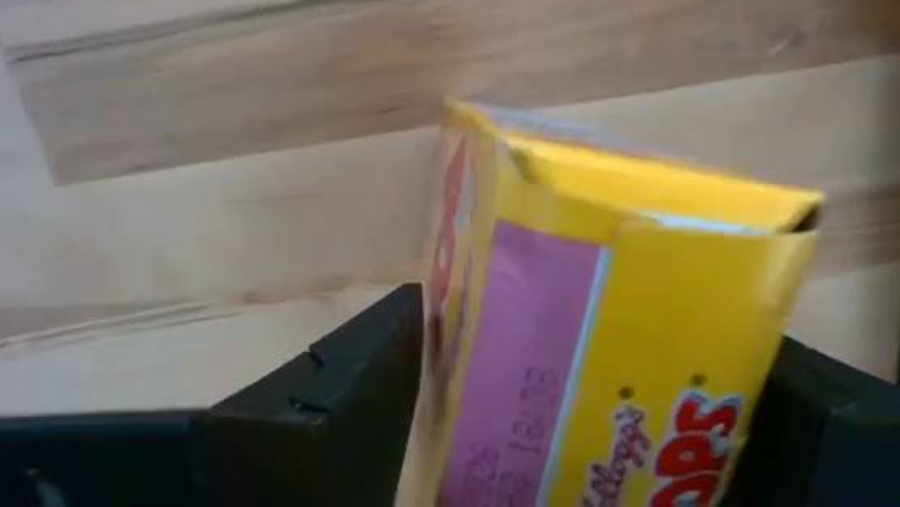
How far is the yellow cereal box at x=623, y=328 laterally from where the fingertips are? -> The arm's lateral step to align the jaws with the yellow cereal box at x=623, y=328 is 4 mm right.
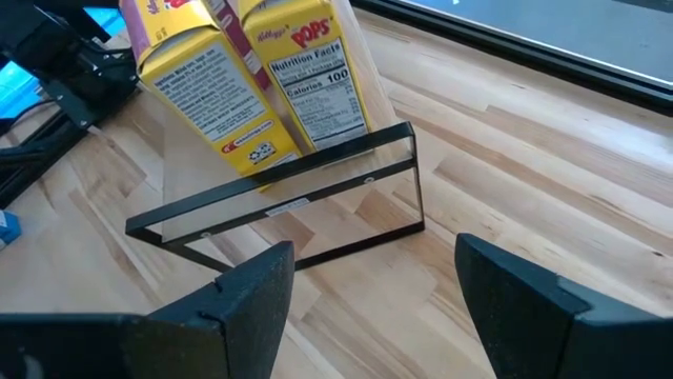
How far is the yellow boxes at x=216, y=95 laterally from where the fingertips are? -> The arm's lateral step to align the jaws with the yellow boxes at x=216, y=95 is 75 mm left.
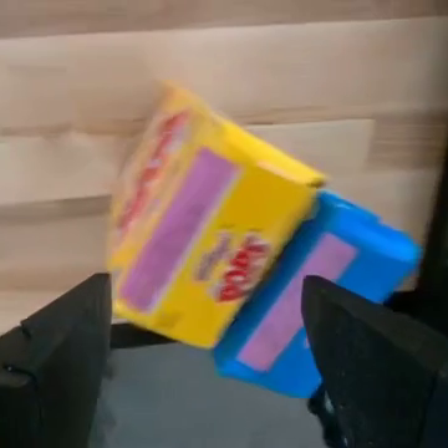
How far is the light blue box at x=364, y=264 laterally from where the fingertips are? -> The arm's lateral step to align the jaws with the light blue box at x=364, y=264 is 52 mm right.
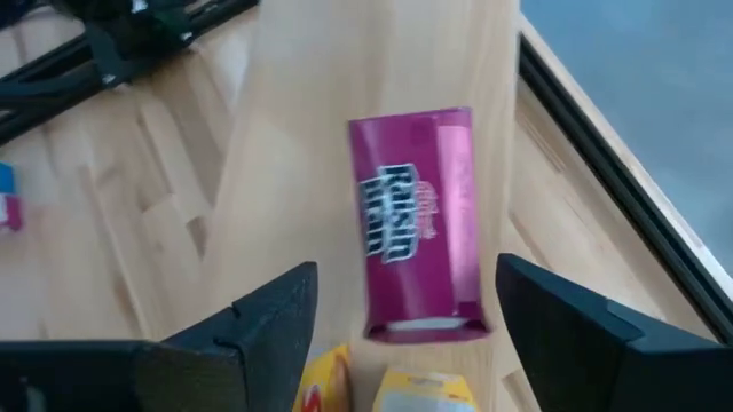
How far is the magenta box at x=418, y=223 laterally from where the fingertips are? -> The arm's lateral step to align the jaws with the magenta box at x=418, y=223 is 2 mm right.
